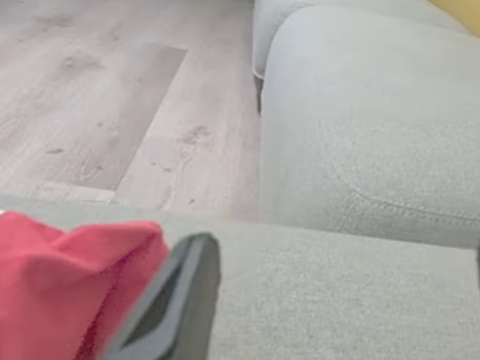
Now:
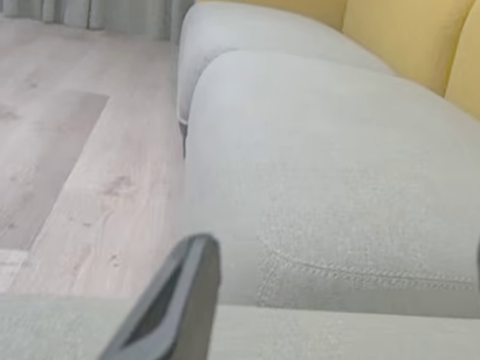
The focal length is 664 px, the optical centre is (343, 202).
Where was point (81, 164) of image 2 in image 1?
[162, 113]
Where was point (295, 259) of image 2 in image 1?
[374, 197]
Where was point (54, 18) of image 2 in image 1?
out of view
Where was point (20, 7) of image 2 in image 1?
out of view
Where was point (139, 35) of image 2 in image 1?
out of view
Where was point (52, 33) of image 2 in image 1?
out of view
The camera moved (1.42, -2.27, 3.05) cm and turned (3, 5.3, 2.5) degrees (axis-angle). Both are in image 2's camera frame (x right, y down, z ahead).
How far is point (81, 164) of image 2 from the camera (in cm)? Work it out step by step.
In image 1: (162, 113)
Lens distortion: small
Corrected for the turn = (162, 113) rotated by (-3, -5.3, -2.5) degrees = (92, 156)
Disparity in x = 92 - 81 = 11 px
Pixels from centre = 92 - 343 = -251 px
Depth = (focal length * move right - pixels from centre * move ahead) / disparity = (664 * 1.42 - (-251) * 3.05) / 11 = (942.88 - (-765.55)) / 11 = 1708.43 / 11 = 155.3 cm
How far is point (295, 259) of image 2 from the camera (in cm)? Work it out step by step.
In image 1: (374, 197)
Lens distortion: small
Corrected for the turn = (374, 197) rotated by (-3, -5.3, -2.5) degrees = (313, 232)
Disparity in y = 232 - 259 = -27 px
Pixels from centre = 232 - 202 = 30 px
Depth = (focal length * move down - pixels from centre * move ahead) / disparity = (664 * (-2.27) - 30 * 3.05) / (-27) = (-1507.28 - 91.5) / (-27) = -1598.78 / (-27) = 59.2 cm
